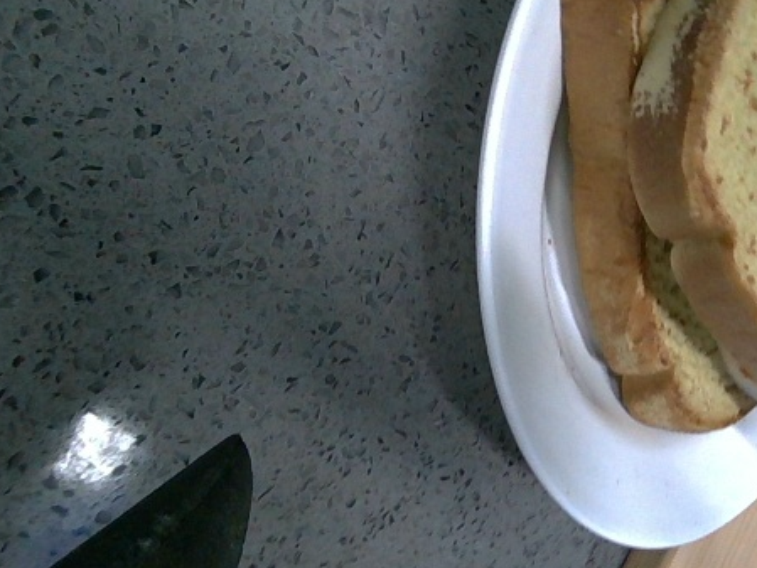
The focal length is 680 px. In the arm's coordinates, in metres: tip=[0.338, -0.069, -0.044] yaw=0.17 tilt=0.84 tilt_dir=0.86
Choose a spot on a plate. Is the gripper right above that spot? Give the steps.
Plate: at (638, 484)
Where the gripper would land: (329, 417)
Offset right in the picture ≈ 0.086 m
Offset up in the picture ≈ -0.023 m
Picture right, in the arm's axes = (cos(yaw), sin(yaw)) = (cos(0.17), sin(0.17)) = (0.986, 0.169)
Picture up, in the arm's axes = (-sin(yaw), cos(yaw)) = (-0.169, 0.986)
Move = offset right × picture right + offset up × picture up = 0.086 × (0.986, 0.169) + (-0.023) × (-0.169, 0.986) = (0.089, -0.008) m
Target = tip + move = (0.338, -0.069) + (0.089, -0.008) = (0.427, -0.077) m
Length of the move = √(0.089² + (-0.008)²) = 0.089 m
Lined up (within 0.02 m)? 0.089 ≥ 0.02, so no
